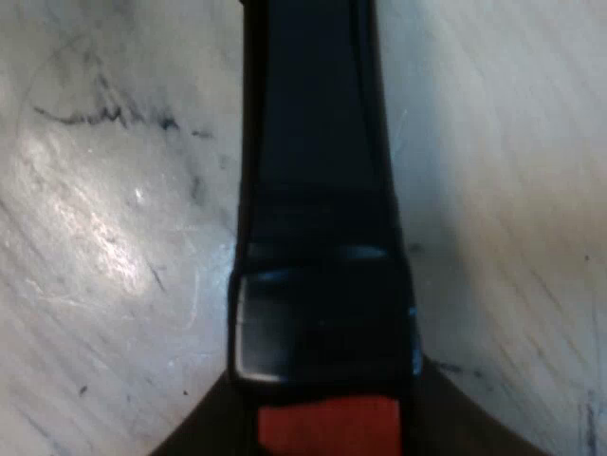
Depth to the handle at (319, 189), please.
Answer:
About 8.3 centimeters.
Check whether the distance from the camera to the point at (462, 88) is below 20 centimeters.
Answer:
Yes.
Is the point at (339, 52) or is the point at (202, 386) the farther one from the camera?
Answer:
The point at (202, 386).
